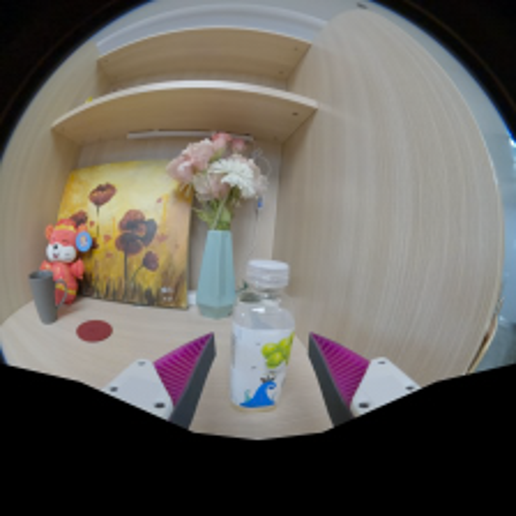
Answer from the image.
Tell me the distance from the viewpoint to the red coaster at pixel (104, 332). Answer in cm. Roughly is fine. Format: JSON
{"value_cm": 28}

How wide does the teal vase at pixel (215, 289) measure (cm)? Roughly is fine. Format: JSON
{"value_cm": 7}

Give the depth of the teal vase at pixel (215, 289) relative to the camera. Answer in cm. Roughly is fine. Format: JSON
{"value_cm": 43}

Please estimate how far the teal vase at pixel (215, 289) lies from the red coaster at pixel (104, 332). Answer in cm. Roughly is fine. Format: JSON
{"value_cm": 26}

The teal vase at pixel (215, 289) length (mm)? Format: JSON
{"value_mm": 193}

